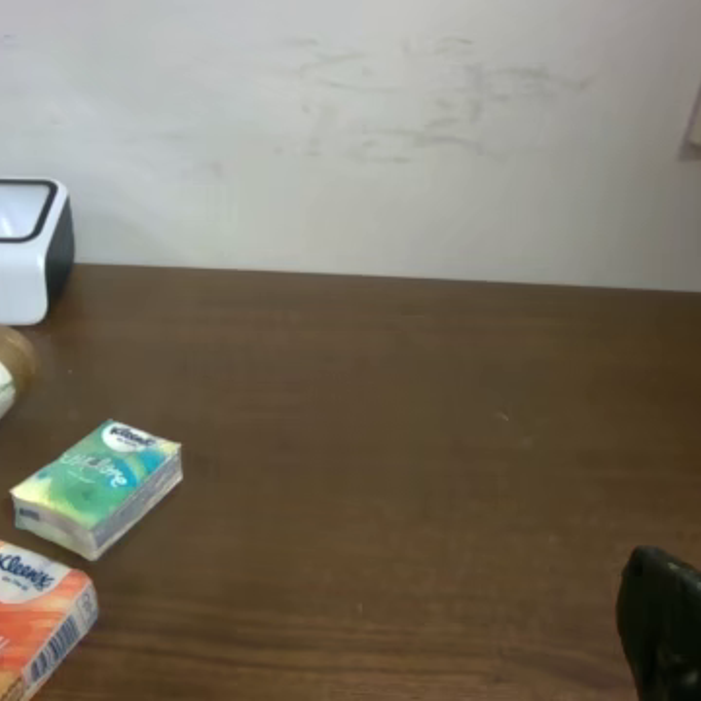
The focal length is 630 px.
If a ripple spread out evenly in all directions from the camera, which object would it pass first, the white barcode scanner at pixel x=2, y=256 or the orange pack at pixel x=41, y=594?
the orange pack
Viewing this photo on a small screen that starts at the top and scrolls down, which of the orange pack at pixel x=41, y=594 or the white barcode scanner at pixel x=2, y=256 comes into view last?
the orange pack
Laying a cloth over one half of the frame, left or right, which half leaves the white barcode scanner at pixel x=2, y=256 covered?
left
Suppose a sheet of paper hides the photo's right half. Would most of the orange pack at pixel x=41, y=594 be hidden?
no
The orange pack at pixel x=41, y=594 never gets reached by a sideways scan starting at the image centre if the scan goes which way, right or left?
right
